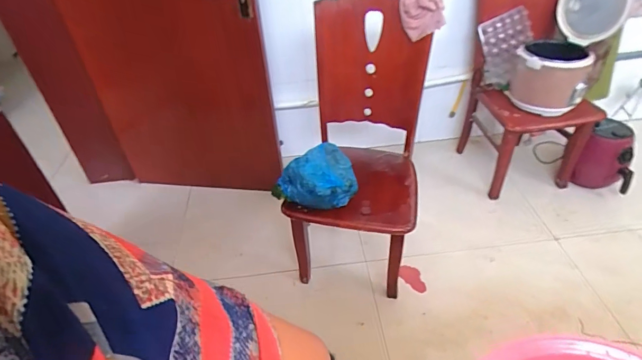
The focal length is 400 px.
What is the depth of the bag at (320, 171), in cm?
129.5
